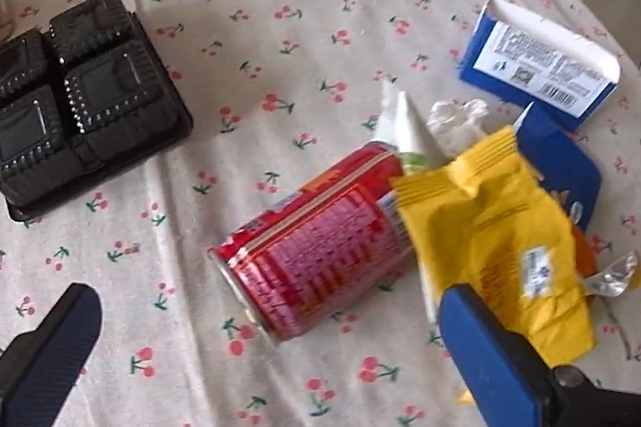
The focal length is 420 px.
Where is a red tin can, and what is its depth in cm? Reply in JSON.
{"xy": [299, 262], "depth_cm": 14.7}
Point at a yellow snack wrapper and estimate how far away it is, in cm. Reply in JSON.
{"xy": [483, 225], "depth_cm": 14.1}
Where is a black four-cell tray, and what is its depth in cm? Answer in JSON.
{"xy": [81, 97], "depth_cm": 19.3}
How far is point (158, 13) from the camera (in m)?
0.267
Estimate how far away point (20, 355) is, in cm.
7.3
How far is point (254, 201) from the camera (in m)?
0.211
